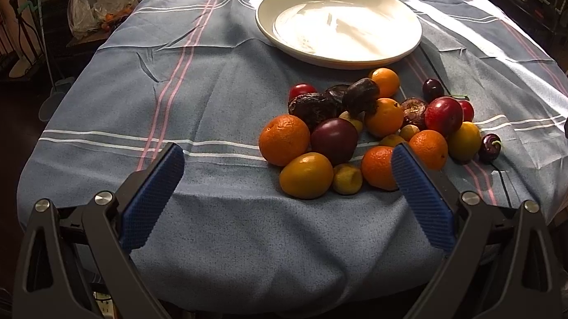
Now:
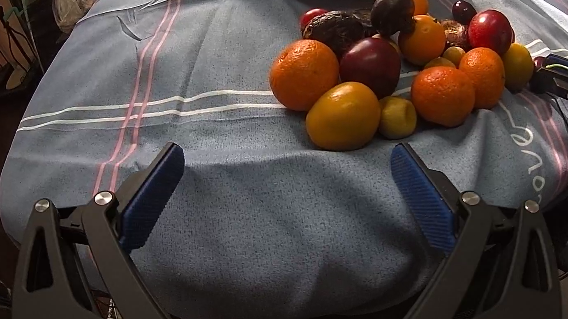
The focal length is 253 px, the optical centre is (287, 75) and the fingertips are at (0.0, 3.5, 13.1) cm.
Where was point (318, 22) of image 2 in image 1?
[300, 101]
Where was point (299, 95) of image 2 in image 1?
[277, 157]
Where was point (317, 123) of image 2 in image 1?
[286, 179]
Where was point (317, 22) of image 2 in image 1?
[299, 101]
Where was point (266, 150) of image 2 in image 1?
[250, 191]
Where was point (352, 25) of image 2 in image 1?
[325, 106]
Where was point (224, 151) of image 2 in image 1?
[221, 187]
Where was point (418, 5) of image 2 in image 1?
[388, 85]
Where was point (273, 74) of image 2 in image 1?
[261, 139]
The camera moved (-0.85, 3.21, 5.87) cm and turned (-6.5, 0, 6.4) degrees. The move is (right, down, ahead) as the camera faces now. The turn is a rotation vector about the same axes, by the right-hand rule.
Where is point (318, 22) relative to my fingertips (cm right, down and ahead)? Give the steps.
Same point in image 1: (300, 101)
Lens distortion: small
With the camera's turn undone = (300, 101) rotated by (6.5, 0, -6.4) degrees = (301, 71)
Disparity in y = 71 - 22 = 49 px
Pixels from centre = 71 - 75 = -4 px
Depth = (focal length × move down - pixels from centre × move ahead) / disparity = (253 × 3.21 - (-4) × 5.87) / 49 = (812.13 - (-23.48)) / 49 = 835.61 / 49 = 17.1 cm
Right of the camera = (x - centre x) × depth / focal length = (318 - 287) × 17.1 / 253 = 2.1 cm
Down from the camera = (y - centre y) × depth / focal length = (22 - 75) × 17.1 / 253 = -3.6 cm
Offset = (right, down, depth) - fingertips = (2.1, -3.6, 17.1) - (0.0, 3.5, 13.1) = (2.1, -7.1, 4.0) cm
Between the fingers? no
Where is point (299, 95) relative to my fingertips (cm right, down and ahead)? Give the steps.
Same point in image 1: (277, 157)
Lens distortion: too large to triangulate
Estimated depth ≈ 14.4 cm
Right of the camera = (x - centre x) × depth / focal length = (299 - 287) × 14.4 / 253 = 0.7 cm
Down from the camera = (y - centre y) × depth / focal length = (95 - 75) × 14.4 / 253 = 1.1 cm
Offset = (right, down, depth) - fingertips = (0.7, 1.1, 14.4) - (0.0, 3.5, 13.1) = (0.7, -2.4, 1.3) cm
Between the fingers? no
